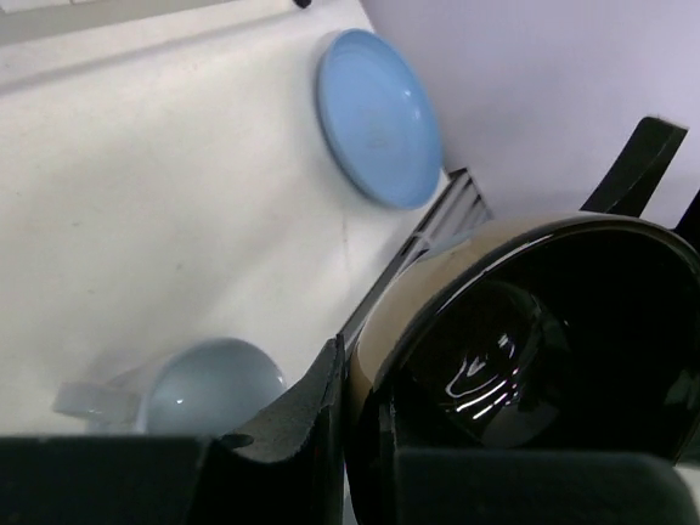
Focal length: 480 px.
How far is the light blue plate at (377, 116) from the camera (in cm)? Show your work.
Physical size ≈ 19.5 cm
Edges: (337, 38), (420, 206)
Apparent size = √((420 − 337)² + (206 − 38)²) = 187 px
Depth = focal length × physical size / apparent size = 480 × 19.5 / 187 = 50.1 cm
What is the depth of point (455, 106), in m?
0.648
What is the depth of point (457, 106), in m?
0.646
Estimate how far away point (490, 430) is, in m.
0.169
